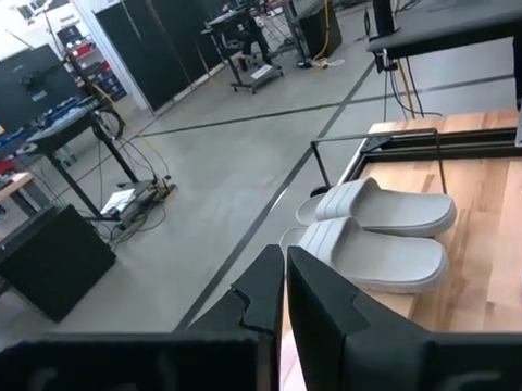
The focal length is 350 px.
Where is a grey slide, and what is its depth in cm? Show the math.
Location: (390, 212)
Edges: (309, 198), (455, 214)
Size in the image = sqrt((455 - 309)**2 + (214 - 198)**2) = 147 px
Real size ~ 24.9 cm
Distance = focal length * real size / size in the image = 350 * 24.9 / 147 = 59.3 cm
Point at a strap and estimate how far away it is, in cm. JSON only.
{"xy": [325, 231], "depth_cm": 53.8}
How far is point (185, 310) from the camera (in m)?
2.16
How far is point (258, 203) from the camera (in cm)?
277.4
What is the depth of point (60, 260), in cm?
251.8
